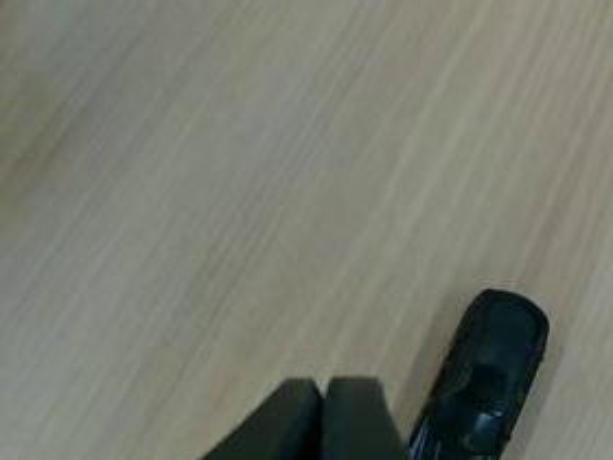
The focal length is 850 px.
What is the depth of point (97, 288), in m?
0.269
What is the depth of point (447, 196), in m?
0.300
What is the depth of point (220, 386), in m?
0.264
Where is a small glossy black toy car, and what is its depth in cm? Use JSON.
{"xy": [476, 399], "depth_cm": 25.6}
